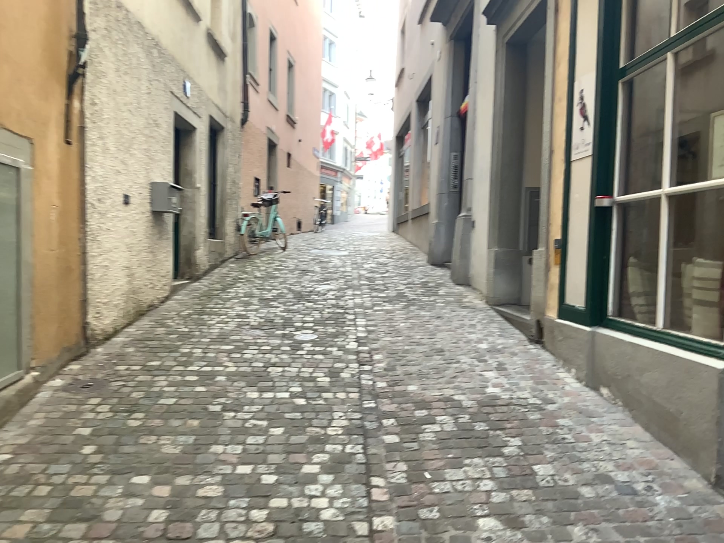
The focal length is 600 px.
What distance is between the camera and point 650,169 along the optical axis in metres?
3.74

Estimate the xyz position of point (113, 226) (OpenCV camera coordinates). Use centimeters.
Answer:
(-197, -37, 491)

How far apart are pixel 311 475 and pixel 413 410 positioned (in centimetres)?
96

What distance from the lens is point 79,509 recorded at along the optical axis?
2430mm

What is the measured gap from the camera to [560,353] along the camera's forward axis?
4.28 m

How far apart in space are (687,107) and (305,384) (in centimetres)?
302

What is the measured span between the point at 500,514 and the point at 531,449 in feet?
2.10

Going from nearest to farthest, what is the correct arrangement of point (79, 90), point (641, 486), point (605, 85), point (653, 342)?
point (641, 486) → point (653, 342) → point (605, 85) → point (79, 90)

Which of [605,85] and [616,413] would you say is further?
[605,85]

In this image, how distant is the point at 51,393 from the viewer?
11.9ft

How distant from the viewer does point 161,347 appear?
15.2 ft

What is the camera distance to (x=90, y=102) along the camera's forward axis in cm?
443

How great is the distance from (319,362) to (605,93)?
8.58ft

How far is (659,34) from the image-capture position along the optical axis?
3.49 metres

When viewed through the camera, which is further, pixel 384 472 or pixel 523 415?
pixel 523 415

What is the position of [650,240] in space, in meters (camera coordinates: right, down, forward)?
(1.82, -0.19, 3.74)

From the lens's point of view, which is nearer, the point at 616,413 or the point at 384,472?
the point at 384,472

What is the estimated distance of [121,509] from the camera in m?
2.43

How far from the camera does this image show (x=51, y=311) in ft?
12.7

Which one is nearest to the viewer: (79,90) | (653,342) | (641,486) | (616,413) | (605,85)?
(641,486)

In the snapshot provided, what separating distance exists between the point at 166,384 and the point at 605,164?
311 cm

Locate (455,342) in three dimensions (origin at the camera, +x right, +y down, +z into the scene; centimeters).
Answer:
(80, 57, 489)

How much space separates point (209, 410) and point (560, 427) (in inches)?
76.8
